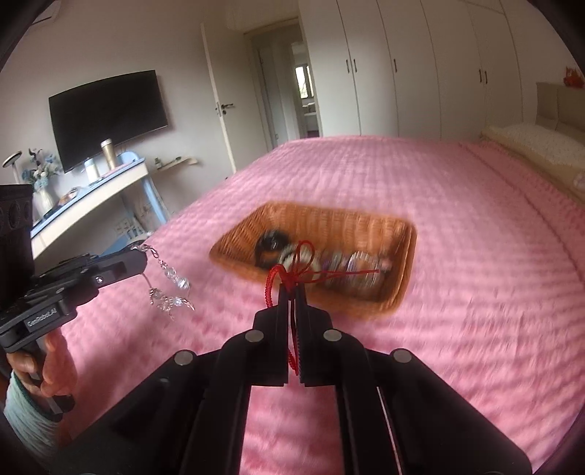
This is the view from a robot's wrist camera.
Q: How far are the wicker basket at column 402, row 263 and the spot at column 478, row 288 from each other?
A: approx. 15.4 cm
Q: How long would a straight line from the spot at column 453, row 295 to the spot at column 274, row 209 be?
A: approx. 35.7 cm
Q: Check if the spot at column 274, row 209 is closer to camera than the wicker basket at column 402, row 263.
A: no
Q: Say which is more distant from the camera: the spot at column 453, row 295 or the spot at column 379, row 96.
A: the spot at column 379, row 96
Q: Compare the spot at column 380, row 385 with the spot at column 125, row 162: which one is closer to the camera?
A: the spot at column 380, row 385
